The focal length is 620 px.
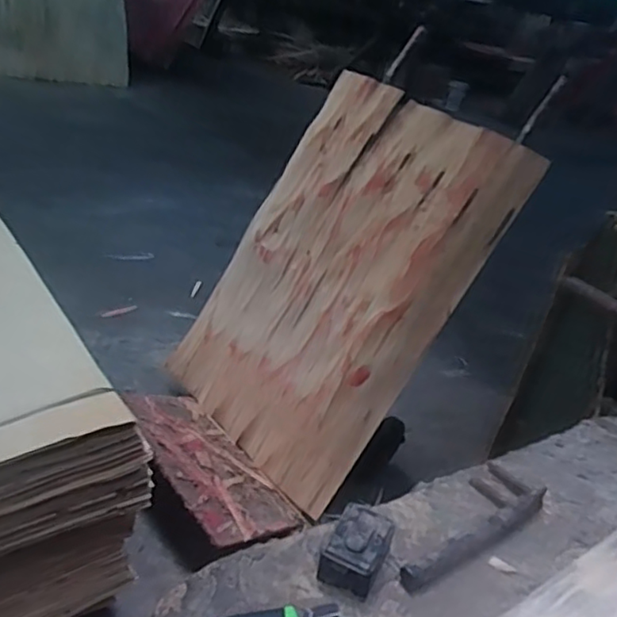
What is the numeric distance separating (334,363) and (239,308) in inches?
17.62

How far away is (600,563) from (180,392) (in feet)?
5.094

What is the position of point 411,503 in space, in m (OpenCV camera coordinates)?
(0.170, 0.319, 1.010)

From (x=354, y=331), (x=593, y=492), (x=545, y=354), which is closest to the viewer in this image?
(x=593, y=492)

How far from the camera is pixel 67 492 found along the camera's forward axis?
3.840 feet

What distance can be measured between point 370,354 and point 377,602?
1.051 m

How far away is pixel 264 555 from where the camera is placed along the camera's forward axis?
2.876 ft

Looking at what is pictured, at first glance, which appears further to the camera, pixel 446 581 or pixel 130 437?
pixel 130 437

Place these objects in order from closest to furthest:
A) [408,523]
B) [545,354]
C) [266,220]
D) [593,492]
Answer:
1. [408,523]
2. [593,492]
3. [545,354]
4. [266,220]

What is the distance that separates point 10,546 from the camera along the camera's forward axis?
1.148 m

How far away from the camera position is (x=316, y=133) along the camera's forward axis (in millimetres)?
2117

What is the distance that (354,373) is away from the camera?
187.3 cm

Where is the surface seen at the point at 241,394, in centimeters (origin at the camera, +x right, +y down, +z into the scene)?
(-22.7, 29.1, 208.2)

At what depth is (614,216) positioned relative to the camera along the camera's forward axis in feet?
4.072

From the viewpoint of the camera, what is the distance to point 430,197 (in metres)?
1.820

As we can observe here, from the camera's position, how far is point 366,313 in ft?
6.151

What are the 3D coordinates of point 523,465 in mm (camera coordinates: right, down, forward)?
(387, 283, 1111)

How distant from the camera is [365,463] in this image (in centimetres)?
212.2

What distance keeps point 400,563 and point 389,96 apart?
1506 mm

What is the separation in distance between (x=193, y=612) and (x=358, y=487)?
137.7cm

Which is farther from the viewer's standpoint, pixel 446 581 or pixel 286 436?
pixel 286 436

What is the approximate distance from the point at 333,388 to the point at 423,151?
77.6 cm
